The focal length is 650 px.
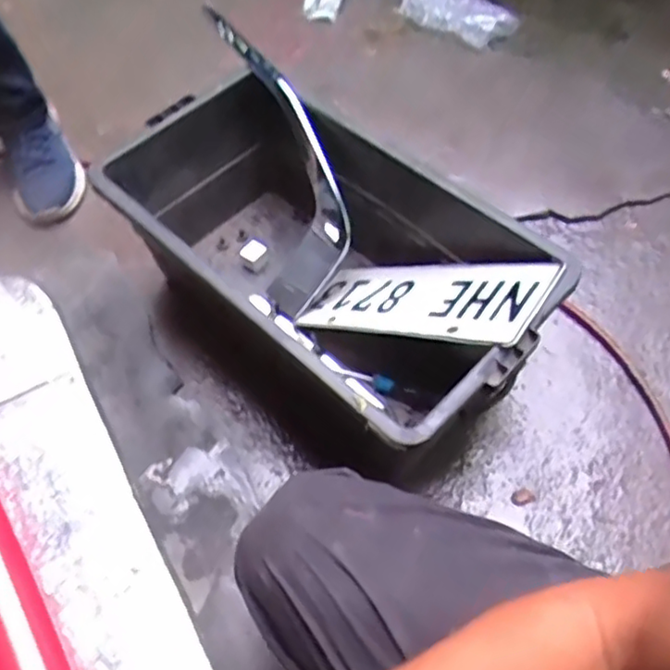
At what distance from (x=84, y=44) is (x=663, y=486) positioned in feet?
4.35

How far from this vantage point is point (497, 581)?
489mm

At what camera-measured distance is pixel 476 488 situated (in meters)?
0.84

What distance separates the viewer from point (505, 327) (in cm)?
68.9

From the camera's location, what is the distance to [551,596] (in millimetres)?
354

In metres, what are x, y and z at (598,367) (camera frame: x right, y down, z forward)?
(0.367, 0.046, 0.904)

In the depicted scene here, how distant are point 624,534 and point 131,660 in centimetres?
60.4

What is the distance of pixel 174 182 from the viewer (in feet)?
3.04

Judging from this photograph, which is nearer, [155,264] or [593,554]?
[593,554]

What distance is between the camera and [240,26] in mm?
1306

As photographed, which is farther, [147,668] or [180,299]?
[180,299]

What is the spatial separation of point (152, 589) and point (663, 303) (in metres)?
0.80

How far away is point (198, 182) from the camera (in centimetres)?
94.6

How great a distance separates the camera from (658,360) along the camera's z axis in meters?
0.92

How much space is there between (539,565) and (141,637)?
0.48 meters

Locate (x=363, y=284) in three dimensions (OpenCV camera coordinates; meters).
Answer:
(0.040, -0.072, 0.919)

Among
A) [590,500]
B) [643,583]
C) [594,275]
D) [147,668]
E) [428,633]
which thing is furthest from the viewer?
[594,275]

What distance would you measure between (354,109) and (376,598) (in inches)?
35.90

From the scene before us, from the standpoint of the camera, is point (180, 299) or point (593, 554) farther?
point (180, 299)

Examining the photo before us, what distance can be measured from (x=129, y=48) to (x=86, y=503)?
93.3cm

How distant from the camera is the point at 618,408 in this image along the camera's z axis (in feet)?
2.85

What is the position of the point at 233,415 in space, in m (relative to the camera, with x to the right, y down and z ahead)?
(-0.140, 0.110, 0.893)

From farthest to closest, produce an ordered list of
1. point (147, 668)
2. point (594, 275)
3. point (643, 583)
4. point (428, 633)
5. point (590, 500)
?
point (594, 275) > point (590, 500) > point (147, 668) > point (428, 633) > point (643, 583)
